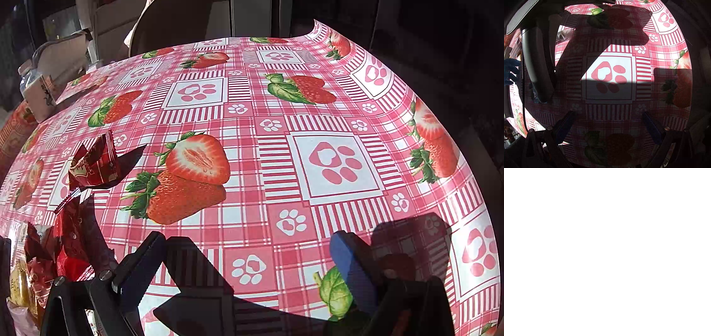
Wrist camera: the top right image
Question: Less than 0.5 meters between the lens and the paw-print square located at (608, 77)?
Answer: yes

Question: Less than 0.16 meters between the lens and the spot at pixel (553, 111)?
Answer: no

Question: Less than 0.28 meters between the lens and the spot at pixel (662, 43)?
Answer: no

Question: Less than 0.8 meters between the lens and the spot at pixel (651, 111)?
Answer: yes

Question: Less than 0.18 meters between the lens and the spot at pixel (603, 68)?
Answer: no

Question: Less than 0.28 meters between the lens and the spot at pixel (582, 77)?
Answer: no

